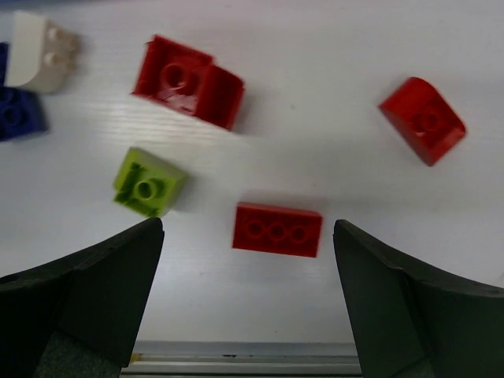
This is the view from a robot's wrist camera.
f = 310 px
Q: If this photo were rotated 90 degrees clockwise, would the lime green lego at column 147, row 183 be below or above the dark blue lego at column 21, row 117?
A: Below.
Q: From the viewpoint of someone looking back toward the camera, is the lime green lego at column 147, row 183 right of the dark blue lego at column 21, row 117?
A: No.
